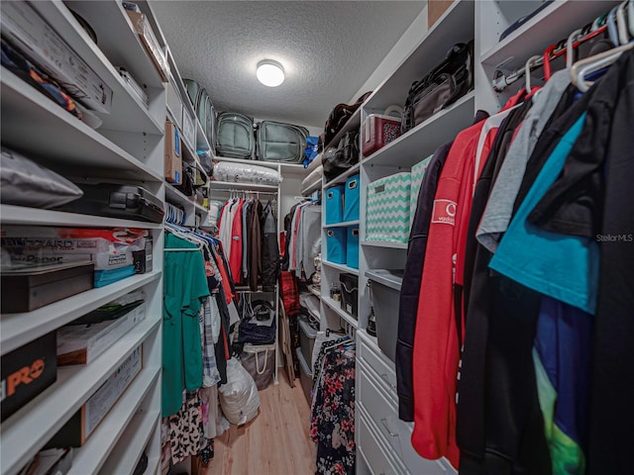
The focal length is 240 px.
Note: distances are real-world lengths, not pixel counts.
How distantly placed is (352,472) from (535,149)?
1.68 meters

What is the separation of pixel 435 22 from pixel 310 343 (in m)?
2.10

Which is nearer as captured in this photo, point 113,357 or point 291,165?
point 113,357

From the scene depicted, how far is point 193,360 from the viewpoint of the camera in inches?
44.8

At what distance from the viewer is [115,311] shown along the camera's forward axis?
81 cm

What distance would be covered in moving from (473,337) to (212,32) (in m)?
2.06

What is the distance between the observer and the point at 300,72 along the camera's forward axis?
1.85 m

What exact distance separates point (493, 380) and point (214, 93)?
262 cm

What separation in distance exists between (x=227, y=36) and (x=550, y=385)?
7.01 ft

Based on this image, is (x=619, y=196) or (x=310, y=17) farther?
(x=310, y=17)

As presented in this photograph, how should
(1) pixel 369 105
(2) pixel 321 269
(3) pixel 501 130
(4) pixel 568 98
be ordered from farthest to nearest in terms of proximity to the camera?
(2) pixel 321 269 > (1) pixel 369 105 > (3) pixel 501 130 > (4) pixel 568 98

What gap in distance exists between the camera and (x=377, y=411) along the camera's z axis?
1.01 meters

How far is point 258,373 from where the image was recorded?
7.21 feet

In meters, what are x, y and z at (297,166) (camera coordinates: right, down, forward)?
(-0.21, -0.76, 2.55)

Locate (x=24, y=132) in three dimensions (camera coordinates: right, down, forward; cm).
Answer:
(-66, -24, 53)

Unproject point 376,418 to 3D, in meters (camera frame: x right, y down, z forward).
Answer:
(0.26, 0.78, 1.02)

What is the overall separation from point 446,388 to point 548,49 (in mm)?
771

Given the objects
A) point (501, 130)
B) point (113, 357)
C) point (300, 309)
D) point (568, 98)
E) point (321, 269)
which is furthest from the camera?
point (300, 309)

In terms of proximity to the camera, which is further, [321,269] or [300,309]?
[300,309]

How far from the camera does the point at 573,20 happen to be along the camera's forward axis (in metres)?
0.49

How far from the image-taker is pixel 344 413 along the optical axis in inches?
51.6

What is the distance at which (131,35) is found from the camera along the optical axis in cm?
73

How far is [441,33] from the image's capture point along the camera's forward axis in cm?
80
